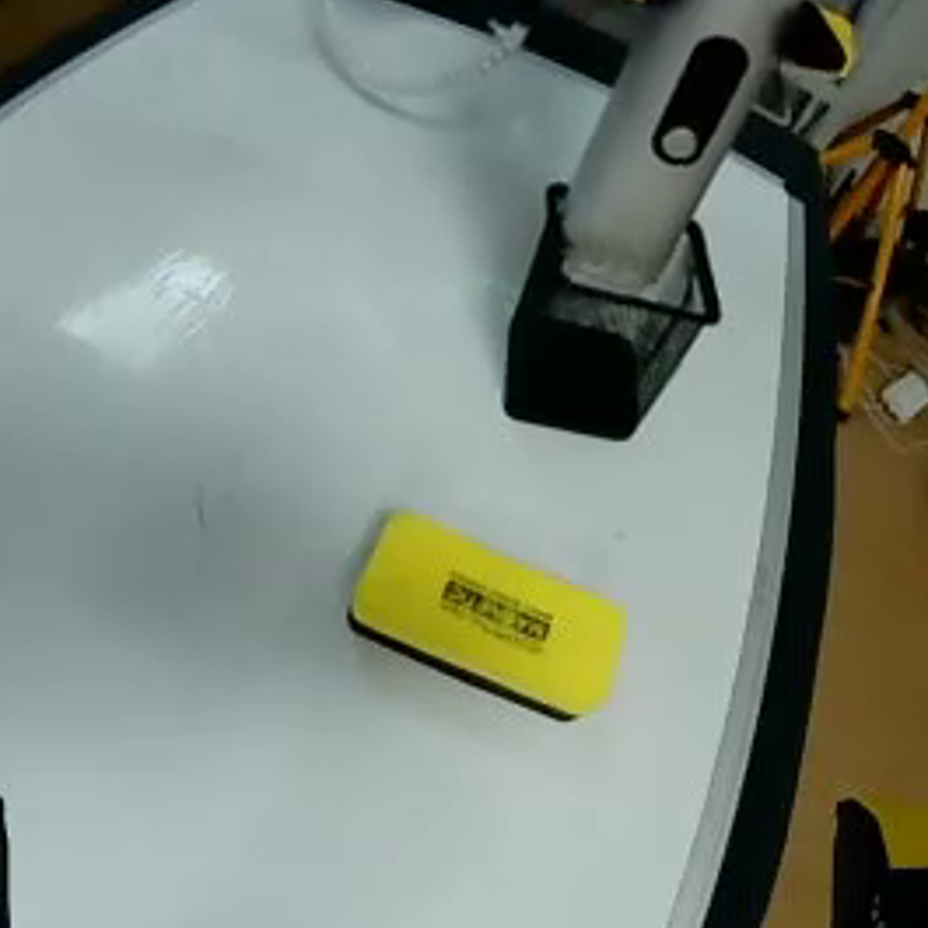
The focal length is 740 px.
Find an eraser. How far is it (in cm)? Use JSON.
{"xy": [492, 618], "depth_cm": 29.1}
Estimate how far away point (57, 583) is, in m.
0.281
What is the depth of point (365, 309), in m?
0.389
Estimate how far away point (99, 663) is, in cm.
26.9
